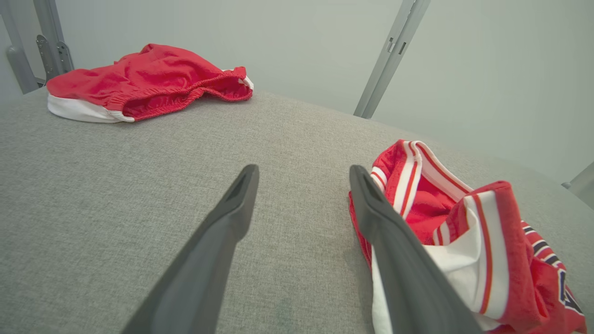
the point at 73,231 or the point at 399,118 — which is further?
the point at 399,118

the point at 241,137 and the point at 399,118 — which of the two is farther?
the point at 399,118

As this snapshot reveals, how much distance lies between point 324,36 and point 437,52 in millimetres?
312

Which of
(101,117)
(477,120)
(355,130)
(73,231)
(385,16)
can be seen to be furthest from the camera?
(477,120)

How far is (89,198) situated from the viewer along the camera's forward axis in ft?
0.568

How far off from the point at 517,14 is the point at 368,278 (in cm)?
76.7

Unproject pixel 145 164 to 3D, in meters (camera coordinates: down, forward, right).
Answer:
(0.004, 0.210, -0.141)

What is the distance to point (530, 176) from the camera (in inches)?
17.27

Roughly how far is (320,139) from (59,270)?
0.928 ft

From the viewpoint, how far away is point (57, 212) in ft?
0.522

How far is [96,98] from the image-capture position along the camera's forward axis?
8.86 inches

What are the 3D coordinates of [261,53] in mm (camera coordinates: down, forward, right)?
(-305, 647, -102)

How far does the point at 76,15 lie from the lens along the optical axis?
1.909 ft

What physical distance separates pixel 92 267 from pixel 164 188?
0.243ft

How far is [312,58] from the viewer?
2.144 ft

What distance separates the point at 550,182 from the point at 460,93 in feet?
1.096

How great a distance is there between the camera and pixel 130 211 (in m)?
0.174

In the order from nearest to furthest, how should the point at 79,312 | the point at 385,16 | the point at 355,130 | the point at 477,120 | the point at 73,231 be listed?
1. the point at 79,312
2. the point at 73,231
3. the point at 355,130
4. the point at 385,16
5. the point at 477,120

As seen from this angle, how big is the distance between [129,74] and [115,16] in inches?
18.85

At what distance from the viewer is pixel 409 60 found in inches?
24.83

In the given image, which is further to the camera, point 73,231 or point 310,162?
point 310,162

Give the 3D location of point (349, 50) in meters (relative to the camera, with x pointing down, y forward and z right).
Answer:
(-0.309, 0.639, 0.149)

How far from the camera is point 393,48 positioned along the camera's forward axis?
619mm
